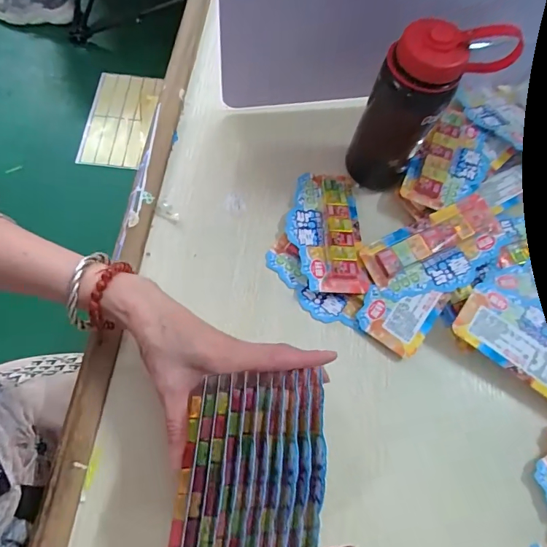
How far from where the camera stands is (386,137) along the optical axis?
40.5cm

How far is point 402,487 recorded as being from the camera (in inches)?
14.71

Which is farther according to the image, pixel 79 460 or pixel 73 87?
pixel 73 87

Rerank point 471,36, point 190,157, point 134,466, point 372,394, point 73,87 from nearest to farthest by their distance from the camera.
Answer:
point 471,36, point 134,466, point 372,394, point 190,157, point 73,87

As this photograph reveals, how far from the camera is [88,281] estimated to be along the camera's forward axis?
310mm

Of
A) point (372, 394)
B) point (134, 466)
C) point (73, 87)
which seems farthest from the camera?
point (73, 87)

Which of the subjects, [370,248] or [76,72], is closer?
[370,248]

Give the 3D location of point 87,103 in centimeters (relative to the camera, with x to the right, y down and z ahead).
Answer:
(-57.7, -52.9, 127.4)

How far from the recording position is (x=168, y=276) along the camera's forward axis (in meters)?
0.41

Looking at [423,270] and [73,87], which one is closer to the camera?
[423,270]

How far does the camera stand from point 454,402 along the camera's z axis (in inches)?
15.39

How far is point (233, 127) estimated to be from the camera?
479 millimetres

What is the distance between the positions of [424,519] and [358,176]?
1.131 ft

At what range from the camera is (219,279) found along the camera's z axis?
1.357 ft

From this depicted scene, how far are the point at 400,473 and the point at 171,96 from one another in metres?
0.46

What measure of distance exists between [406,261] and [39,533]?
38.5 centimetres

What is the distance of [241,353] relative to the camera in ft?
1.01

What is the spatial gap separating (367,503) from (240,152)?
1.246 feet

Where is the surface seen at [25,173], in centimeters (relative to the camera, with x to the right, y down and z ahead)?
(-72.8, -29.3, 120.5)

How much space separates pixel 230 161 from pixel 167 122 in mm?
83

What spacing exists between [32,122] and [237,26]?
3.551 feet

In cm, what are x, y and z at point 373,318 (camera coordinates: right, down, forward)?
(9.8, 4.4, 40.0)

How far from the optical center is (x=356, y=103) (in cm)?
49.6
